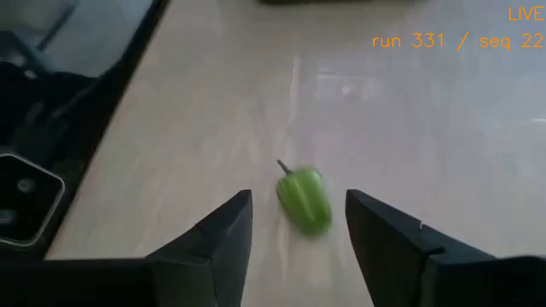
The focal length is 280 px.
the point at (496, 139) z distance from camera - 17.5 centimeters
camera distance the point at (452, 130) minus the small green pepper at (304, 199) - 3.6 centimeters
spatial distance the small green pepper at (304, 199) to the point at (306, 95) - 9.3 centimeters
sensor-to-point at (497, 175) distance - 16.4 centimeters
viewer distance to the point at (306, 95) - 20.8 centimeters
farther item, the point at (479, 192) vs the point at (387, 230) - the point at (479, 192)
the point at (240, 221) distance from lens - 8.0 centimeters
